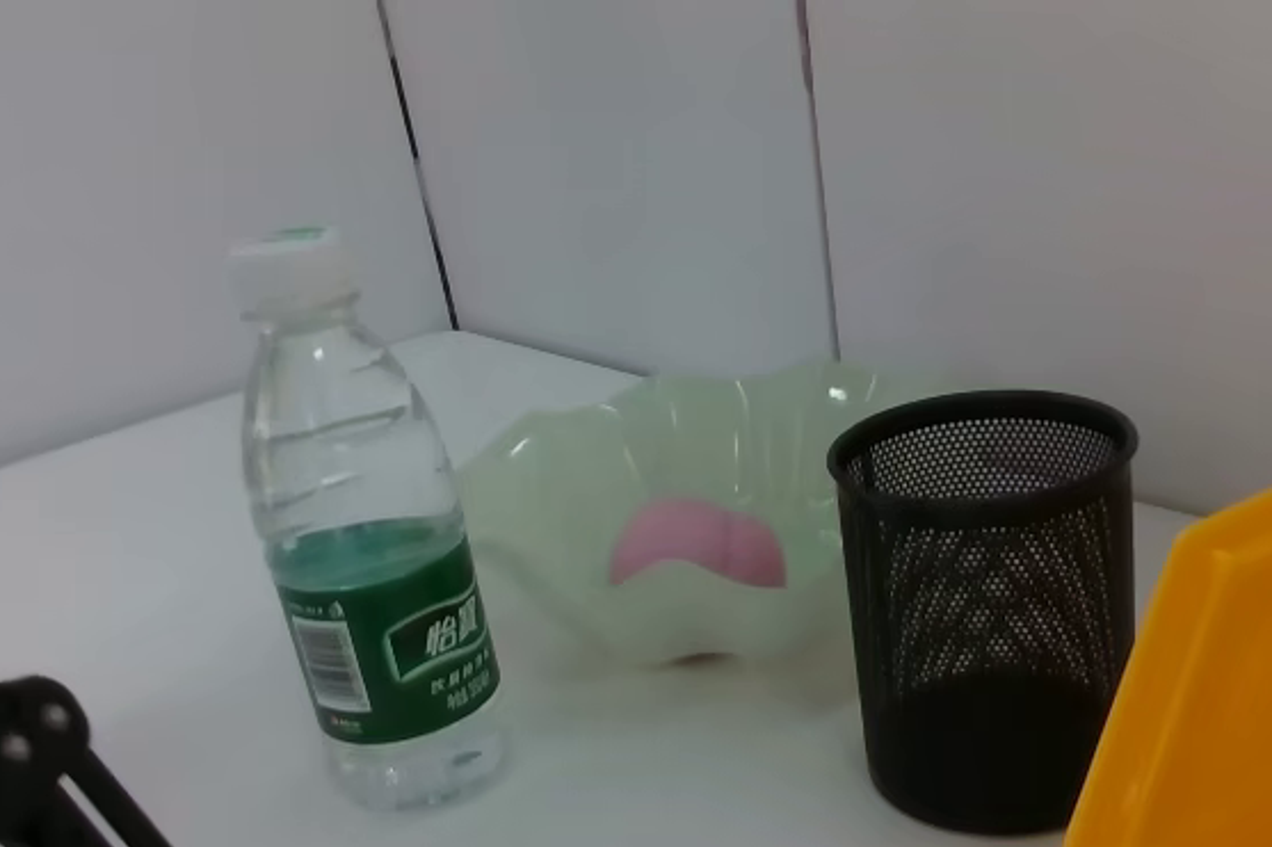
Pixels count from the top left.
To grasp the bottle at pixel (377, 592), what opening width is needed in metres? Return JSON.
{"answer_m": 0.058}
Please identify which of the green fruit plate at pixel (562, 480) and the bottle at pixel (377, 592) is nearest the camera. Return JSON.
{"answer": "bottle"}
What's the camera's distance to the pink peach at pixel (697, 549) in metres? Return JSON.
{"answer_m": 0.482}
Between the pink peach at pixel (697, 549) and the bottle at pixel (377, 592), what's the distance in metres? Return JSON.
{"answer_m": 0.120}
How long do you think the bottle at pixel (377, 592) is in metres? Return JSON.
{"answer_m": 0.177}
